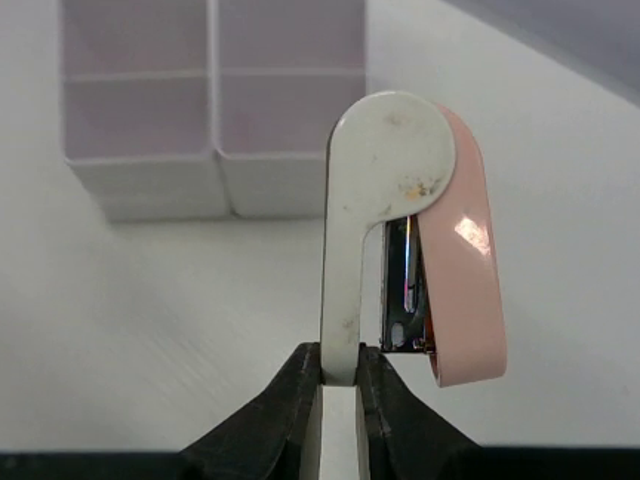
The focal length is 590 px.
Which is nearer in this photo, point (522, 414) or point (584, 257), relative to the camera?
point (522, 414)

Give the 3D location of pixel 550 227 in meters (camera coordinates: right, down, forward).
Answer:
(0.159, -0.008, 0.398)

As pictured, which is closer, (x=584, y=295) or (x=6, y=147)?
(x=584, y=295)

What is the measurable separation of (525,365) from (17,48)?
0.465 m

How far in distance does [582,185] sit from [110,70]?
0.335 meters

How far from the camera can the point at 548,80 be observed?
46.2 centimetres

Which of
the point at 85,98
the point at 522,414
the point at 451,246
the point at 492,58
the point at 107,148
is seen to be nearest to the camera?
the point at 451,246

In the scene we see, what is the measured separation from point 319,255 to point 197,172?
0.095 meters

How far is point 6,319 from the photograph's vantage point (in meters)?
0.376

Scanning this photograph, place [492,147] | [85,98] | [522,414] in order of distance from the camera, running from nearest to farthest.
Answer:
[522,414], [85,98], [492,147]

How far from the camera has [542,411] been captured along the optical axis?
33.7cm

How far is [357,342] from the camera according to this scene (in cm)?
12.5

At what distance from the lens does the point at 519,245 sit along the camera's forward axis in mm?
392

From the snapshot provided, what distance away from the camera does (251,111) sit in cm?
38.9

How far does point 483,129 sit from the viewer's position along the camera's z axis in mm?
440

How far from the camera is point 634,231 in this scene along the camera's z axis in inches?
15.54

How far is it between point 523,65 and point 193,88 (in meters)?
0.269

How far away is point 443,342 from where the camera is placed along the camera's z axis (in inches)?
4.95

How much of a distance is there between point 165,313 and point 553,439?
0.819ft

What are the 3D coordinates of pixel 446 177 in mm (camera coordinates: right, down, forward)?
(27, -13, 123)

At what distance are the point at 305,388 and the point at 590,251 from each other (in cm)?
33.7

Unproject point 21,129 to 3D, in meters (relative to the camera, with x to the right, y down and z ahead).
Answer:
(-0.226, -0.083, 0.452)

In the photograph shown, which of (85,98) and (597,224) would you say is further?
(597,224)
